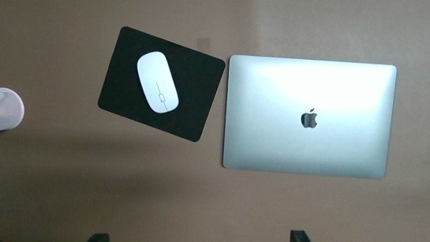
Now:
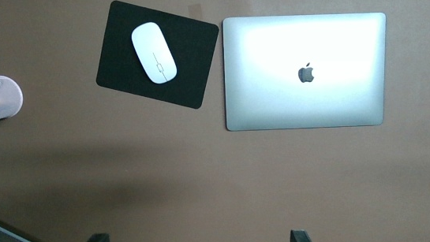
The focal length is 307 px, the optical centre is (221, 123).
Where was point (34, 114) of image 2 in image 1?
[32, 129]
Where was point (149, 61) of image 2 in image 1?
[152, 90]
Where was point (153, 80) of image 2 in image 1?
[154, 109]
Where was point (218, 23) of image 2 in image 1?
[226, 59]
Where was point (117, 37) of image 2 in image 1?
[123, 62]
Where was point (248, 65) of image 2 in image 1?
[251, 104]
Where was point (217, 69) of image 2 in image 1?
[219, 105]
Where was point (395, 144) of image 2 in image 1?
[396, 200]
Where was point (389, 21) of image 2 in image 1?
[400, 74]
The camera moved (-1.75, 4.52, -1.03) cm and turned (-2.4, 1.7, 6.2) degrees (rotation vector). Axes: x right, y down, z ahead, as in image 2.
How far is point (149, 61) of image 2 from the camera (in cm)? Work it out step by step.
Match in image 1: (152, 90)
Lens distortion: small
Corrected for the turn = (152, 90) rotated by (2.4, -1.7, -6.2) degrees = (138, 85)
Parallax in y = 85 - 61 = 24 px
Pixels from centre = 85 - 123 = -38 px
Depth = (focal length · move down - pixels from centre · move ahead) / parallax = (307 · 4.52 - (-38) · (-1.03)) / 24 = (1387.64 - 39.14) / 24 = 1348.5 / 24 = 56.2 cm
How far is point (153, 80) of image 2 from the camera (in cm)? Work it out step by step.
Match in image 1: (154, 109)
Lens distortion: small
Corrected for the turn = (154, 109) rotated by (2.4, -1.7, -6.2) degrees = (142, 104)
Parallax in y = 104 - 80 = 24 px
Pixels from centre = 104 - 123 = -19 px
Depth = (focal length · move down - pixels from centre · move ahead) / parallax = (307 · 4.52 - (-19) · (-1.03)) / 24 = (1387.64 - 19.57) / 24 = 1368.07 / 24 = 57.0 cm
